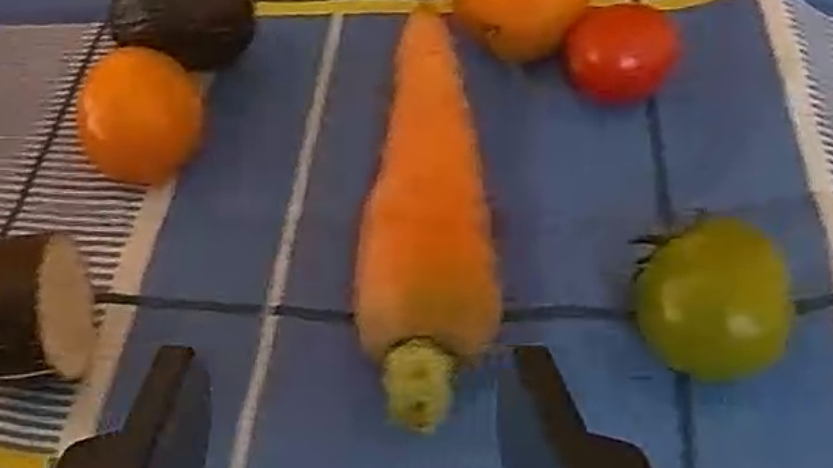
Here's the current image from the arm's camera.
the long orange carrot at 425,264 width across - 2.7 cm.
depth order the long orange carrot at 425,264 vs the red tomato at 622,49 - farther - The red tomato.
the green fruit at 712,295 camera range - 14.9 cm.
